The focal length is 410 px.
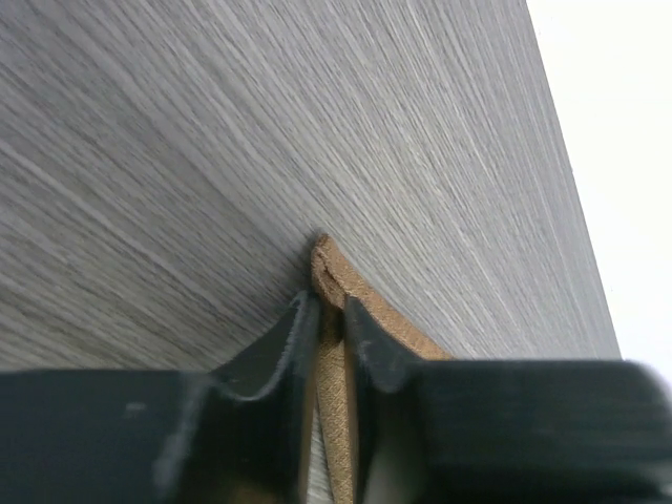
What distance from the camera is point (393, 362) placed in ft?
0.28

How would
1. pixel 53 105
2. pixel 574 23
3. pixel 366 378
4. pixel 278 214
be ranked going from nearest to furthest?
1. pixel 366 378
2. pixel 53 105
3. pixel 278 214
4. pixel 574 23

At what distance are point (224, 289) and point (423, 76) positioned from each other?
12.0 centimetres

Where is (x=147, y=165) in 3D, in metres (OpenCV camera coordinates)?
(-0.051, -0.024, 0.111)

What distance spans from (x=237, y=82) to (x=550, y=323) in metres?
0.28

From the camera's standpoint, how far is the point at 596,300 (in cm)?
35.5

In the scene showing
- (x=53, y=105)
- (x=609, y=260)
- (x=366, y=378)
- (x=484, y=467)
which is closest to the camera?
(x=484, y=467)

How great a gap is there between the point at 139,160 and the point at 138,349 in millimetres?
53

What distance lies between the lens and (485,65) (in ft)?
0.66

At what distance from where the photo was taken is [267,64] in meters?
0.13

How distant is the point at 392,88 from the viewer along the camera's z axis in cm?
16.3

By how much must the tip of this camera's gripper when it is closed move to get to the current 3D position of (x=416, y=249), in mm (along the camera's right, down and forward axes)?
(40, -20, 40)

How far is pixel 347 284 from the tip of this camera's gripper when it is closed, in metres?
0.01

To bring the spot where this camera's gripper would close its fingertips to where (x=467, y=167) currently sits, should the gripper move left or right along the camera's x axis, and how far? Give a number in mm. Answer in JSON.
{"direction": "right", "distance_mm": 68}

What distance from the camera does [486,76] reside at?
0.20 meters

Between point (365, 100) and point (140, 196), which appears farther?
point (365, 100)

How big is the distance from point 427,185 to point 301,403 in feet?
0.41

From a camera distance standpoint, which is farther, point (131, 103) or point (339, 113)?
point (339, 113)

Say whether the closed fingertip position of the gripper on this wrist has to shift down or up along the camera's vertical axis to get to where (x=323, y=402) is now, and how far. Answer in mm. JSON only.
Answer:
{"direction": "down", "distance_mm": 40}

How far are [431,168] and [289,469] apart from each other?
14.8 centimetres

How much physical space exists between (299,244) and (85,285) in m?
0.07

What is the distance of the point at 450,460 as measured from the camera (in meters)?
0.03

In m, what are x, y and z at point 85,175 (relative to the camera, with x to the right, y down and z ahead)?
(-0.063, -0.020, 0.103)

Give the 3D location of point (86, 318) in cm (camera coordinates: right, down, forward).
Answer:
(-6.6, 1.7, 10.8)

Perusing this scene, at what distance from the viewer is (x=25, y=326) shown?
0.10 metres

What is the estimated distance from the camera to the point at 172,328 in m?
0.12
